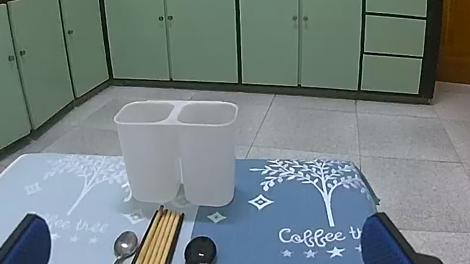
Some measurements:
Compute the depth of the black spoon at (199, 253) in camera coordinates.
I'd say 39.0 cm.
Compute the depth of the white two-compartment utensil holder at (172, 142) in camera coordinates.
I'd say 46.2 cm.
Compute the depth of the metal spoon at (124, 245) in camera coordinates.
I'd say 41.5 cm.
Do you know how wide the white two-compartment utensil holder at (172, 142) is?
14.4 cm or so.
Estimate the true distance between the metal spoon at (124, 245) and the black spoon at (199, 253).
About 9.2 cm, straight-line.
